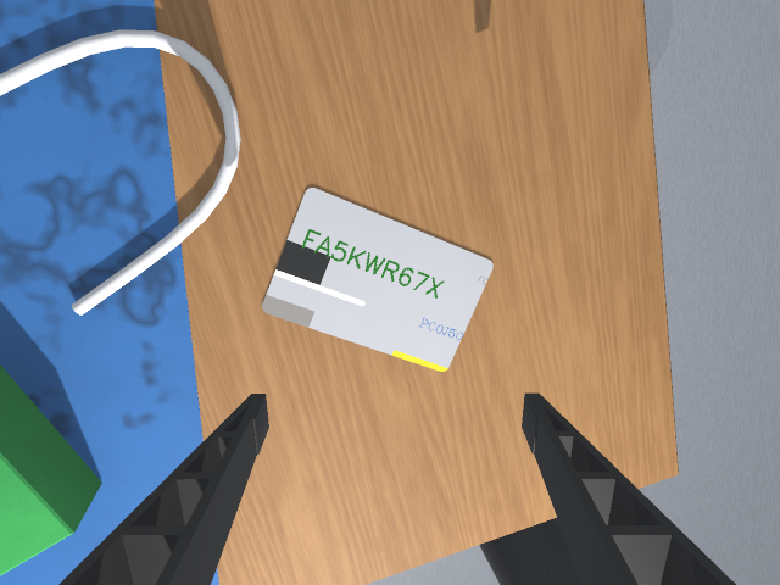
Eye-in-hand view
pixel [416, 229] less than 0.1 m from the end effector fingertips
Yes.
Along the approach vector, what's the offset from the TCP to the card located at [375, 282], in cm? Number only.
6.2
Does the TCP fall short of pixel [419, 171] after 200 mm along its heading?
No.
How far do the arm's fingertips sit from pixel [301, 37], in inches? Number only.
5.4
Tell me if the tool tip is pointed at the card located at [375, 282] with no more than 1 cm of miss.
No.
